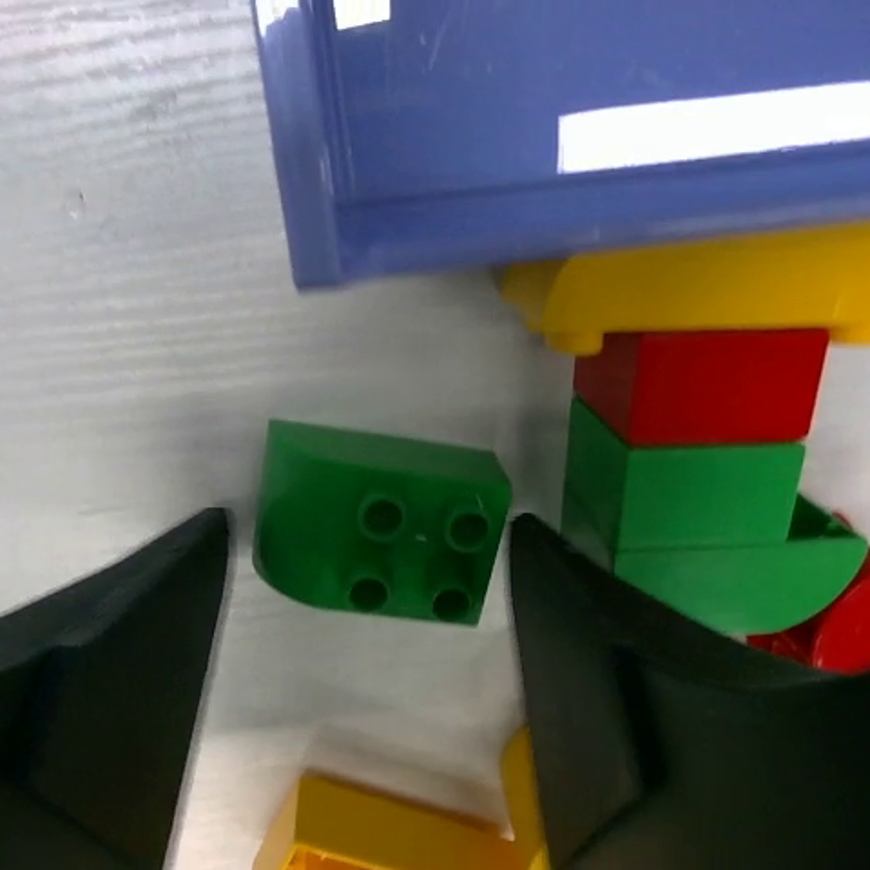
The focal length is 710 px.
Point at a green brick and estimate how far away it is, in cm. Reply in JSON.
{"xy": [374, 524], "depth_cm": 13.1}
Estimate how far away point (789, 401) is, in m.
0.12
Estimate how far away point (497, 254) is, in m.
0.07
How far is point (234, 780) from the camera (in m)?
0.17
